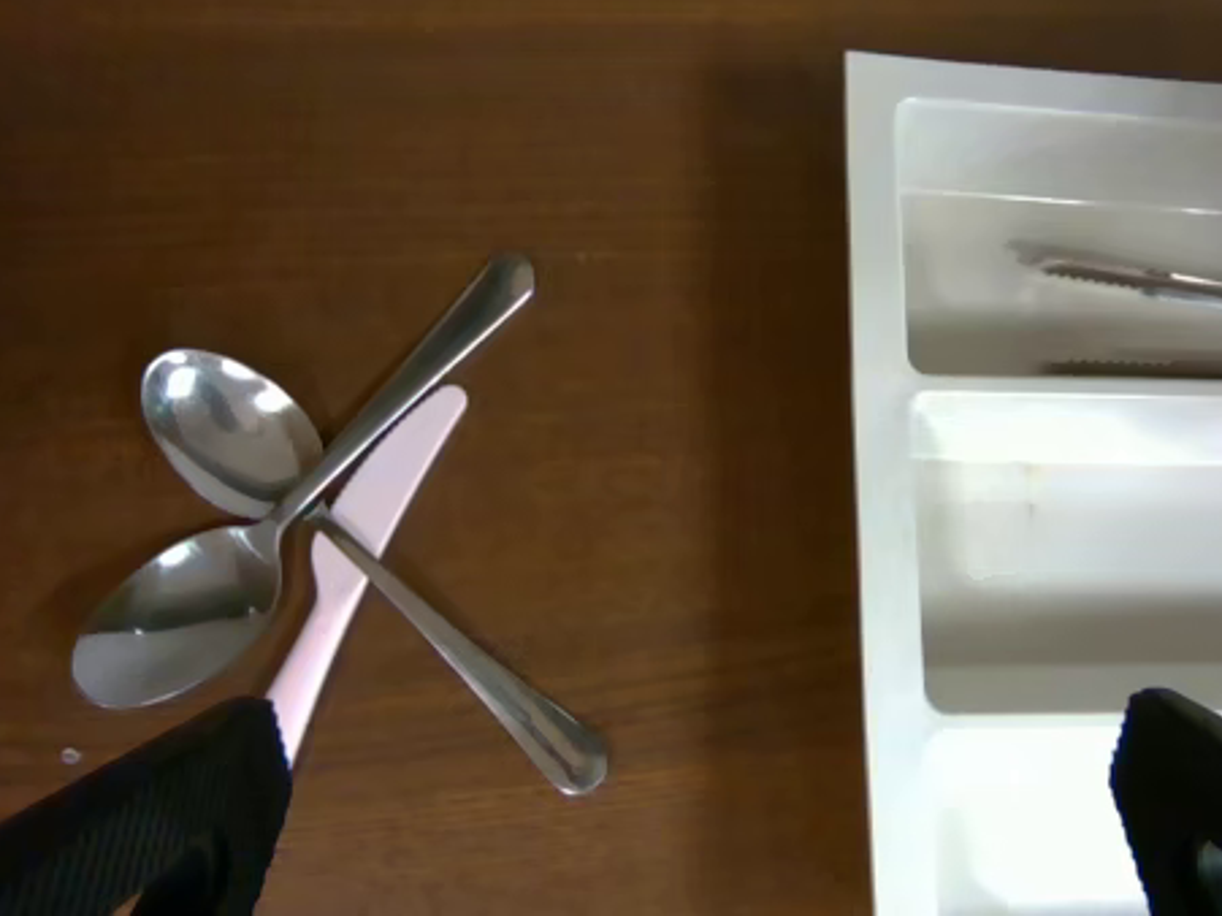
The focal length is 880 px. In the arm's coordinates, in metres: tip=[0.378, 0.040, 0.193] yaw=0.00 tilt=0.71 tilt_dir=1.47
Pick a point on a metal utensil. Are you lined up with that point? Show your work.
Metal utensil: pixel (182, 616)
Where the gripper would land, going straight down: (646, 682)
Error right in the image ≈ -0.142 m
Error up in the image ≈ 0.017 m
Image right, in the arm's axes = (cos(yaw), sin(yaw)) = (cos(0.00), sin(0.00)) = (1.000, 0.000)
Image up, in the arm's axes = (-sin(yaw), cos(yaw)) = (0.000, 1.000)
Move = error right * image right + error up * image up = -0.142 * (1.000, 0.000) + 0.017 * (0.000, 1.000) = (-0.142, 0.017) m
Target = tip + move = (0.378, 0.040) + (-0.142, 0.017) = (0.236, 0.057) m
Length of the move = sqrt((-0.142)^2 + 0.017^2) = 0.143 m
Lined up (within 0.02 m)? 0.143 >= 0.02, so no
